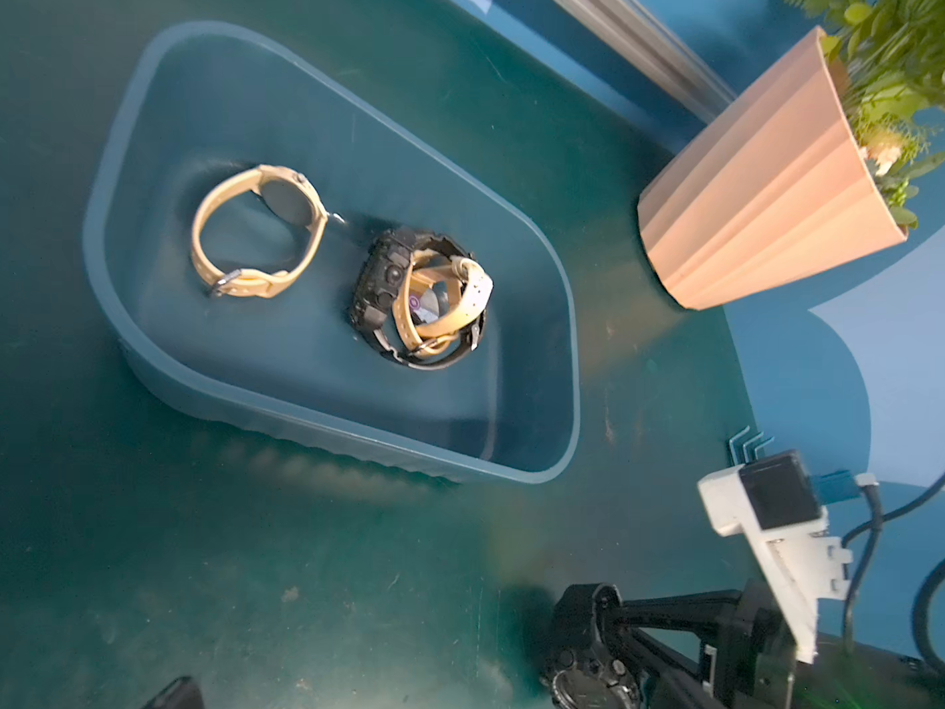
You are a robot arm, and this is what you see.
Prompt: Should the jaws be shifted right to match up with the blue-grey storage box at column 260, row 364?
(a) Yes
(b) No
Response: b

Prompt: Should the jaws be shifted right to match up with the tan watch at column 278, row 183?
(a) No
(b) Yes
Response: a

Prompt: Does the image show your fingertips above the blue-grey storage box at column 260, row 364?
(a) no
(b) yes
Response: a

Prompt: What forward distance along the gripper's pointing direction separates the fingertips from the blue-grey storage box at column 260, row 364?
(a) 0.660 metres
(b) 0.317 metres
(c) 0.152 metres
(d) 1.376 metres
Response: c

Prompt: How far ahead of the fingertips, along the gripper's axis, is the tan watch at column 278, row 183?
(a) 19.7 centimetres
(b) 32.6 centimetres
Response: a

